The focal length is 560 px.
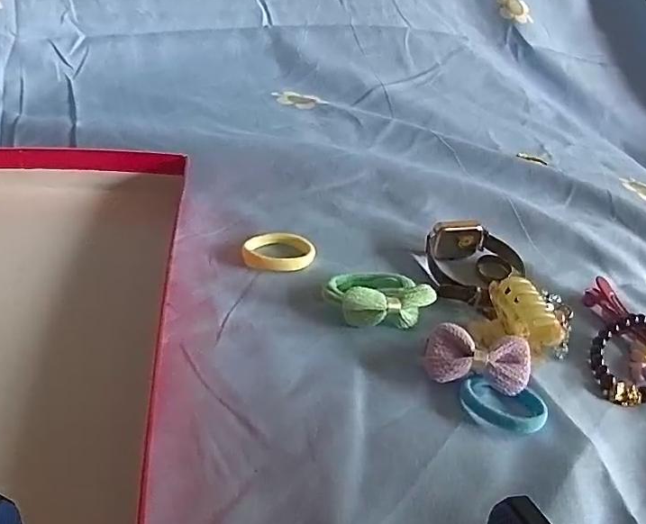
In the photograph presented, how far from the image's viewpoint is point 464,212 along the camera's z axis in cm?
36.3

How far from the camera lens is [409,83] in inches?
21.42

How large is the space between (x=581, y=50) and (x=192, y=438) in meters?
0.69

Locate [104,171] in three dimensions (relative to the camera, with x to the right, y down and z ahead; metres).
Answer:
(-0.141, -0.063, 0.344)

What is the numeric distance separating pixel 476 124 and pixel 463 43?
5.64 inches

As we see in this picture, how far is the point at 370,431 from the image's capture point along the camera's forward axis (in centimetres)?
20.9

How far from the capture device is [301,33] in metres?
0.54

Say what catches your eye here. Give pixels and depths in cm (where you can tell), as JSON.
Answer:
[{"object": "blue hair tie", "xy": [504, 410]}, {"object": "green bow tie", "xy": [376, 300]}, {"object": "yellow ring band", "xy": [278, 252]}, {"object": "purple bow", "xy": [479, 358], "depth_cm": 23.2}, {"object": "watch", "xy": [466, 248], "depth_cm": 33.4}]

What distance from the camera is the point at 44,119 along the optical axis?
41.4 cm

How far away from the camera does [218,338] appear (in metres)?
0.25

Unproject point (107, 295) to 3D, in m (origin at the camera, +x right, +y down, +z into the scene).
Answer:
(-0.105, 0.015, 0.258)

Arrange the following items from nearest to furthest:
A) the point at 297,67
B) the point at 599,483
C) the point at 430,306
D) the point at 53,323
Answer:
1. the point at 599,483
2. the point at 53,323
3. the point at 430,306
4. the point at 297,67

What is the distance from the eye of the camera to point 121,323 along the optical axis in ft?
0.80

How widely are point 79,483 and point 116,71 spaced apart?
1.347 ft

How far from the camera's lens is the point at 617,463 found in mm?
204

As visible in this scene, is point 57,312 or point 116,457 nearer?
point 116,457

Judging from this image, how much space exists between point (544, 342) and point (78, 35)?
471 mm

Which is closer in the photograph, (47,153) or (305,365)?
(305,365)
